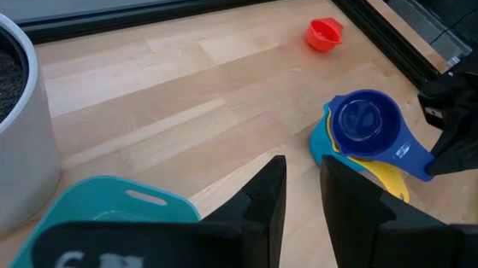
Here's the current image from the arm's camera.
(1) How far must I push the gripper forward so the fingertips line up with the white pot at pixel <17, 123>? Measure in centimeters.
Solution: 3.8 cm
(2) Forward distance along the gripper's pointing direction, fingertips to the yellow cup at pixel <386, 177>? Measure in centimeters.
Solution: 17.5 cm
(3) Left or right: where is the white pot at pixel <17, 123> relative to the jaws?
Solution: Left
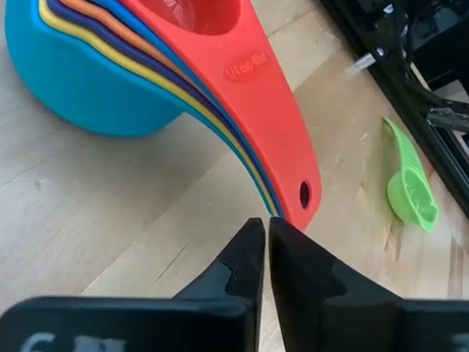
(4) How far must I push the gripper forward so the fingertips line up with the red cup at pixel <240, 56>? Measure in centimeters.
Solution: 2.1 cm
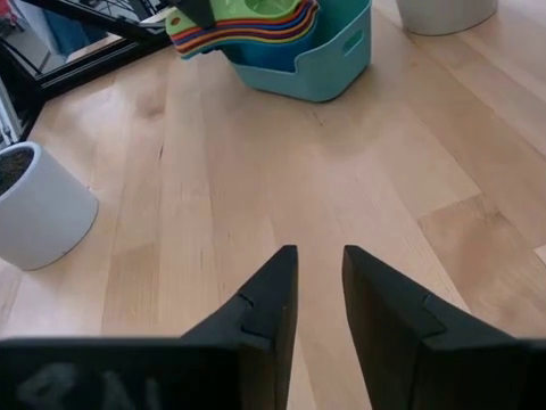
(5) How far must I push the gripper forward so the fingertips line up with the white pot at pixel <23, 211>? Measure in centimeters.
Solution: 18.1 cm
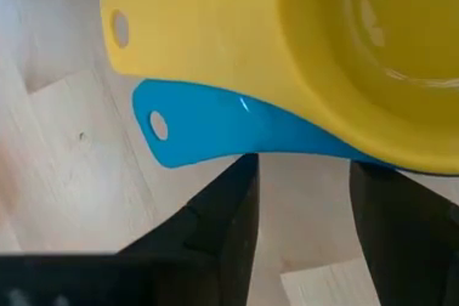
(6) How far must I push the gripper forward so the fingertips line up with the yellow measuring cup at pixel <434, 12>? Measure in centimeters.
Solution: 1.5 cm
